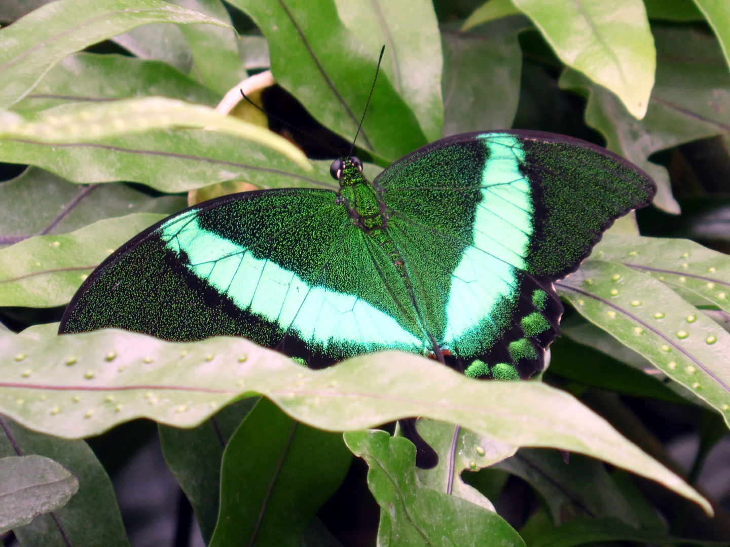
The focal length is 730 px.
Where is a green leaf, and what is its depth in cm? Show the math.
Position in the image: (110, 82)
Edge pixels: (14, 104), (215, 94)
Size in pixels = √((215 − 14)² + (104 − 94)²) = 201 px
Actual size ≈ 3.2 cm
Depth = focal length × actual size / size in pixels = 730 × 3.2 / 201 = 11.6 cm
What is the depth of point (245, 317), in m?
0.10
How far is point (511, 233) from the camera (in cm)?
11.2
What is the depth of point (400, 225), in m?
0.12
